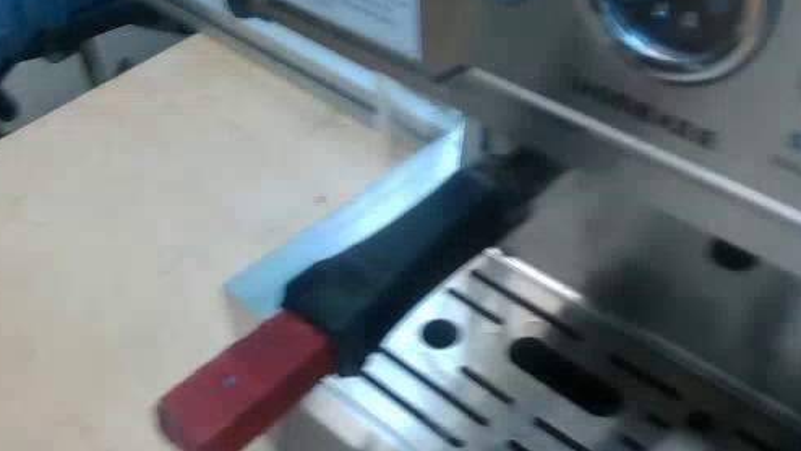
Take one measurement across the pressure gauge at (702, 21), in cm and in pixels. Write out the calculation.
Actual size ≈ 3.8 cm
Edges: (600, 21), (769, 21)
Size in pixels = 769 − 600 = 169 px
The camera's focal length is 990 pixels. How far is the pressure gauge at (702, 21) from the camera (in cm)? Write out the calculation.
Distance = focal length × actual size / size in pixels = 990 × 3.8 / 169 = 22.3 cm
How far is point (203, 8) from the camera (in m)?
0.75
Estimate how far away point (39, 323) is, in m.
0.57
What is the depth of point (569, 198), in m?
0.43
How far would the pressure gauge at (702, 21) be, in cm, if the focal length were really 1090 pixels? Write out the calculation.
Distance = focal length × actual size / size in pixels = 1090 × 3.8 / 169 = 24.5 cm
